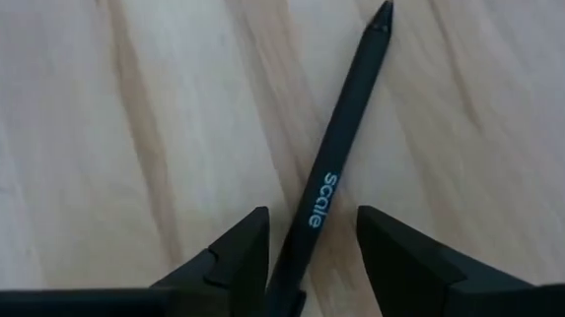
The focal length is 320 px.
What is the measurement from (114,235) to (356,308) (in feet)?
0.311

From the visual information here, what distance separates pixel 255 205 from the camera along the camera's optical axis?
0.393 feet

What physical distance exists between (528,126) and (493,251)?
1.89 inches

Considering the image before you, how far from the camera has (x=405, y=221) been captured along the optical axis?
0.382ft

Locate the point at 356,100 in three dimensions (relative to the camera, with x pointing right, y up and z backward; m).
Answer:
(0.026, 0.020, -0.111)

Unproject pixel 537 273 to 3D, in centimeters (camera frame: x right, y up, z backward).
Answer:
(9.1, -4.1, -11.2)

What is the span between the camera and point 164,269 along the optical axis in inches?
4.70

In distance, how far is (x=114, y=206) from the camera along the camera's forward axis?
0.123 m

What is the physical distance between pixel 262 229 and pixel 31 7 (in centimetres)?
13.8

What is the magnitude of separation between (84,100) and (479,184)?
156 mm

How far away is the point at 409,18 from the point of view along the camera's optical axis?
0.406ft

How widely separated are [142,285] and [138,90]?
0.076 metres

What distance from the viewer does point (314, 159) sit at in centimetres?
12.0

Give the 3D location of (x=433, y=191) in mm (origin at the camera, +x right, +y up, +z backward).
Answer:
(56, -12, -117)

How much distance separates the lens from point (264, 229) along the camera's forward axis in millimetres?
91

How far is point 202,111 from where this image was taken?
12.5 centimetres

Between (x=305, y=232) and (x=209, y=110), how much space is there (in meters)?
0.059

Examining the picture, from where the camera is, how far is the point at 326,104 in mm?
122
